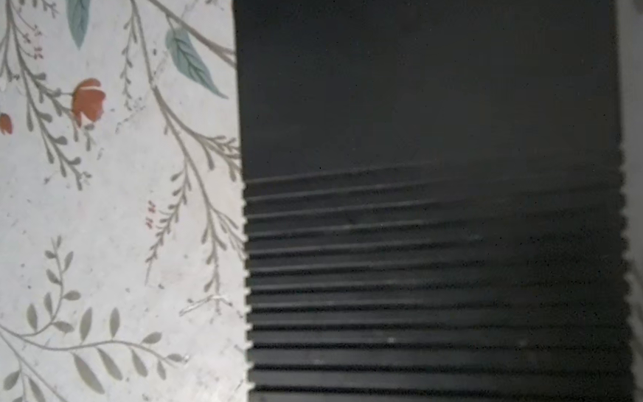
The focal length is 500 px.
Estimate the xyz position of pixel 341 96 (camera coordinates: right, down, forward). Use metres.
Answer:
(0.004, -0.016, 0.087)

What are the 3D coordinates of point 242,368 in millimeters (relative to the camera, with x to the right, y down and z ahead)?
(-18, 38, 124)

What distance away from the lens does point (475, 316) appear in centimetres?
7.3

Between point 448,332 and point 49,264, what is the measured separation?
0.123 m

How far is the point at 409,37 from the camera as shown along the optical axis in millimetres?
82

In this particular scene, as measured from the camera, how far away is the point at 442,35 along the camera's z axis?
7.9 centimetres

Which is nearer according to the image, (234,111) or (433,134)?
(433,134)

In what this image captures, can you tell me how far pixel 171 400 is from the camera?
0.133m

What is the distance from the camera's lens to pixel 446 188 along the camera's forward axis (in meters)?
0.077

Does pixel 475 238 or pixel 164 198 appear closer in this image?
pixel 475 238

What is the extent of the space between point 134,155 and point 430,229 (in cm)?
9.2

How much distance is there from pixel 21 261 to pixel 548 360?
0.485 feet

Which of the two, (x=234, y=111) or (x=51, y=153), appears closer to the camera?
(x=234, y=111)

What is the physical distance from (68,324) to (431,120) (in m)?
0.119

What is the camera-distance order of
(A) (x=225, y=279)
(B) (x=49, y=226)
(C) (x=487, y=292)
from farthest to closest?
(B) (x=49, y=226), (A) (x=225, y=279), (C) (x=487, y=292)

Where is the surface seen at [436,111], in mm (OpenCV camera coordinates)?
(19, -13, 79)

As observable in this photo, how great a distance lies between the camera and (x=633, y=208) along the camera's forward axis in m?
0.086

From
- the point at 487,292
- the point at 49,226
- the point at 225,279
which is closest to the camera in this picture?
the point at 487,292

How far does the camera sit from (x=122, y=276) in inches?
5.60

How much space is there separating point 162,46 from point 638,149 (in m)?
0.115

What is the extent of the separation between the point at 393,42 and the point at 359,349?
0.048m

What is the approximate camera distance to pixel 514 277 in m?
0.071

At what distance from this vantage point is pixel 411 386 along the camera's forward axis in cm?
7.7
